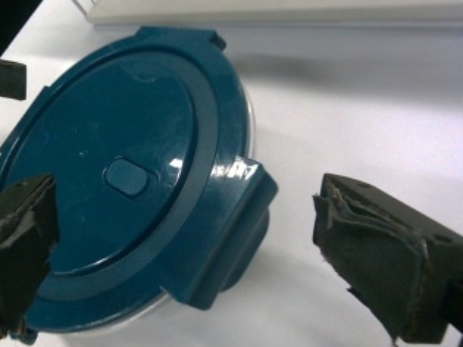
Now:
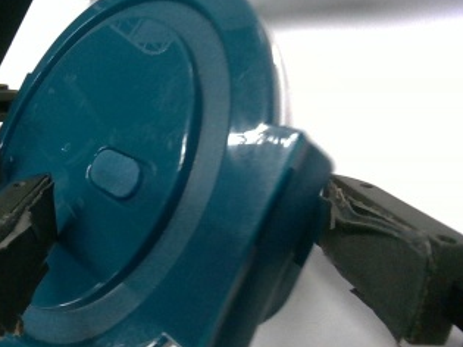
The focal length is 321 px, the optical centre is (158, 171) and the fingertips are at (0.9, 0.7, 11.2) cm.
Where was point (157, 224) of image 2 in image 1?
[156, 217]
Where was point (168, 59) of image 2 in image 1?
[172, 100]
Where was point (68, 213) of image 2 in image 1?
[79, 205]
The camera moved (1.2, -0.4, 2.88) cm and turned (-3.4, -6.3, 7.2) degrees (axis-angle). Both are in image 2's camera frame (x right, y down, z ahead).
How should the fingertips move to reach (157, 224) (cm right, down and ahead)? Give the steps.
In image 1: (156, 217)
Lens distortion: small
Without the rotation = (156, 217) rotated by (3.4, 6.3, -7.2) degrees = (196, 196)
Parallax in x = 196 - 157 = 39 px
Pixels from centre = 196 - 158 = 38 px
Depth = (focal length · move right - pixels from centre · move ahead) / parallax = (321 · 1.2 - 38 · 2.88) / 39 = (385.2 - 109.44) / 39 = 275.76 / 39 = 7.1 cm
Right of the camera = (x - centre x) · depth / focal length = (157 - 158) · 7.1 / 321 = 0.0 cm
Down from the camera = (y - centre y) · depth / focal length = (224 - 171) · 7.1 / 321 = 1.2 cm
Offset = (right, down, depth) - fingertips = (0.0, 1.2, 7.1) - (0.9, 0.7, 11.2) = (-0.9, 0.5, -4.1) cm
Would closing now pinch that exact spot? maybe
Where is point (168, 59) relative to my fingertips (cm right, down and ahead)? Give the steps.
In image 1: (172, 100)
Lens distortion: small
Without the rotation = (172, 100) rotated by (3.4, 6.3, -7.2) degrees = (198, 76)
Parallax in x = 198 - 168 = 30 px
Pixels from centre = 198 - 158 = 40 px
Depth = (focal length · move right - pixels from centre · move ahead) / parallax = (321 · 1.2 - 40 · 2.88) / 30 = (385.2 - 115.2) / 30 = 270 / 30 = 9.0 cm
Right of the camera = (x - centre x) · depth / focal length = (168 - 158) · 9.0 / 321 = 0.3 cm
Down from the camera = (y - centre y) · depth / focal length = (59 - 171) · 9.0 / 321 = -3.1 cm
Offset = (right, down, depth) - fingertips = (0.3, -3.1, 9.0) - (0.9, 0.7, 11.2) = (-0.6, -3.8, -2.2) cm
Would closing now pinch that exact spot? no
